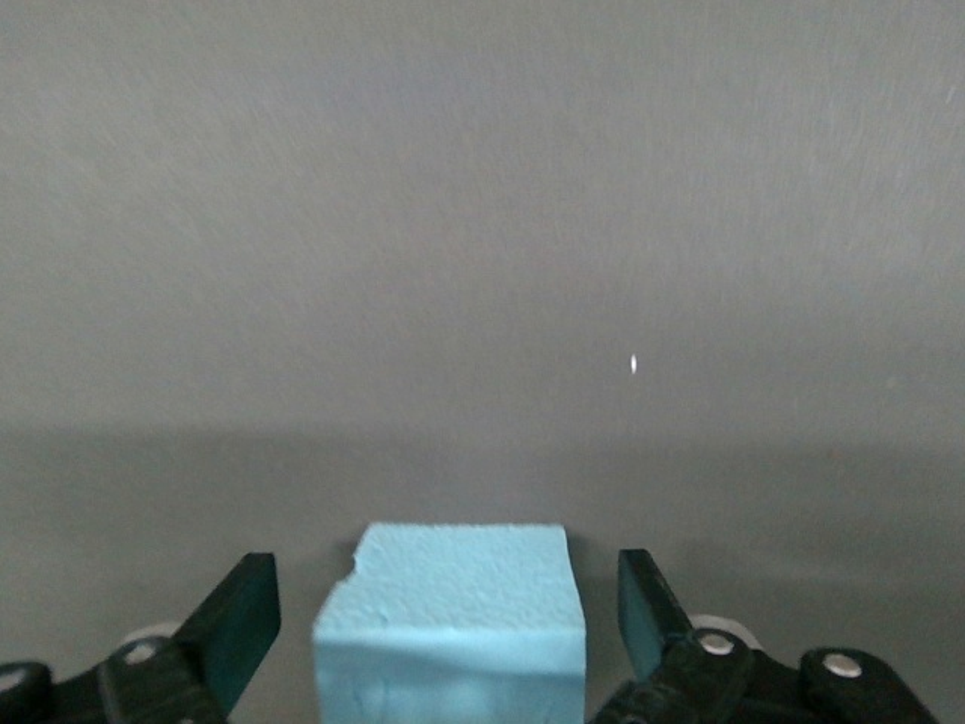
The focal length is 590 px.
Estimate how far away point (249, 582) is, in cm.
13.4
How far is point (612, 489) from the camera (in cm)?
17.1
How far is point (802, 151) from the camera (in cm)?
16.1
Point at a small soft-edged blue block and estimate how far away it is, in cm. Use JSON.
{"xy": [451, 623], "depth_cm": 13.3}
